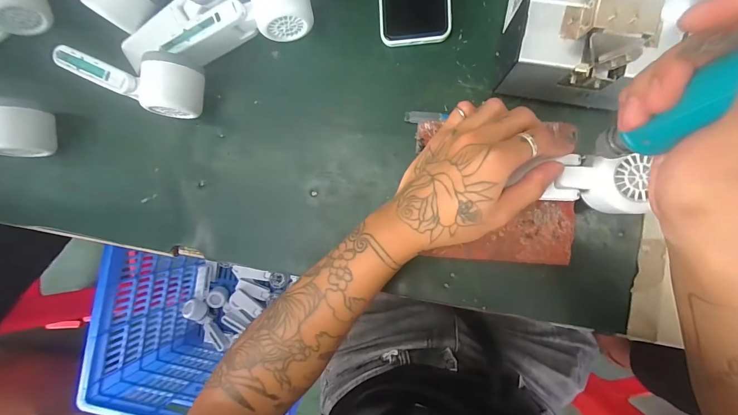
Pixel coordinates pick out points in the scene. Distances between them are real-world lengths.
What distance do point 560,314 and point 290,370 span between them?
273 millimetres

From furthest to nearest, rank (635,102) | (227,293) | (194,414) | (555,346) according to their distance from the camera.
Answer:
(227,293) > (555,346) > (194,414) > (635,102)

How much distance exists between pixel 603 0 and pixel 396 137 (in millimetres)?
201

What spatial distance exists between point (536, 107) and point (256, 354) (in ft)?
1.179

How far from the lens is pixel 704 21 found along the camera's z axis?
5.79 inches

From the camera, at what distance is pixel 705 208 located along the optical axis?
168 millimetres

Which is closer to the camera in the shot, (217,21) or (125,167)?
(217,21)

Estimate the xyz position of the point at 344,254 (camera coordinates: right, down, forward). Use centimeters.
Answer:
(-2.1, 4.0, 28.9)

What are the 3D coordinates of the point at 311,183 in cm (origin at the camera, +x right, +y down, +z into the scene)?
(-6.4, -2.7, 37.6)

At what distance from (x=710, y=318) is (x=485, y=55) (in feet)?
0.948

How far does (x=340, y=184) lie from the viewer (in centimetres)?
37.4

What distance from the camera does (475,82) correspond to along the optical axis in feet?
1.178

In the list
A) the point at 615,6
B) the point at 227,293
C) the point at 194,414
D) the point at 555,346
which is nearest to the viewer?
the point at 615,6

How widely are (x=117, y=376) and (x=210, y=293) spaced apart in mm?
314

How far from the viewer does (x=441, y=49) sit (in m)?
0.362

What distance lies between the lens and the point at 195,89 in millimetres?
368

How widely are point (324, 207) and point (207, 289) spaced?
881mm

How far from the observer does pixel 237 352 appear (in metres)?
0.299

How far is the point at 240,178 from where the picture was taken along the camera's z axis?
0.379 meters

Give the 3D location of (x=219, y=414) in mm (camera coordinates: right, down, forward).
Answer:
(-125, 172, 280)

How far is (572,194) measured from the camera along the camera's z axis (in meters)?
0.286

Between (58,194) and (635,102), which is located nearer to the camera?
(635,102)
